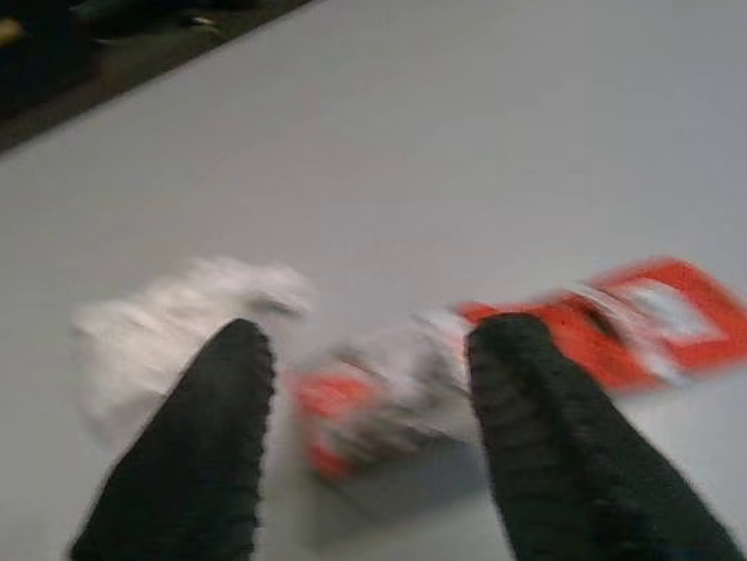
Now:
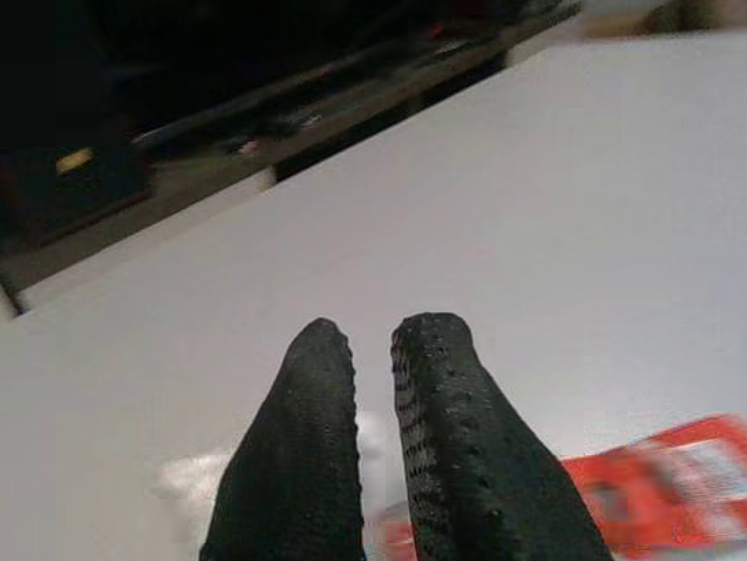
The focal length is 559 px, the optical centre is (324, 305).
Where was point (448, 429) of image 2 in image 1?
on the gripper
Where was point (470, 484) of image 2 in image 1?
on the gripper
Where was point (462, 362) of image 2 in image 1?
on the gripper
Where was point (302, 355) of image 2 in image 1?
on the gripper
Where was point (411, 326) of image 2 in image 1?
on the gripper
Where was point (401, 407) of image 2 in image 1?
on the gripper
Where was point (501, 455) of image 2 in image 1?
on the gripper
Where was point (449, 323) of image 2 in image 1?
on the gripper
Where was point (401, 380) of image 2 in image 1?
on the gripper
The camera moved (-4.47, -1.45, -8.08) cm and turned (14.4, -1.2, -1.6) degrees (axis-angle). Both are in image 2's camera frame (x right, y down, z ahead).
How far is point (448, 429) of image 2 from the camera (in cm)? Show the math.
In image 1: it moves with the camera, so can't triangulate
Estimated depth ≈ 6.8 cm
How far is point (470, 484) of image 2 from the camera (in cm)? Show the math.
In image 1: it moves with the camera, so can't triangulate
Estimated depth ≈ 6.2 cm
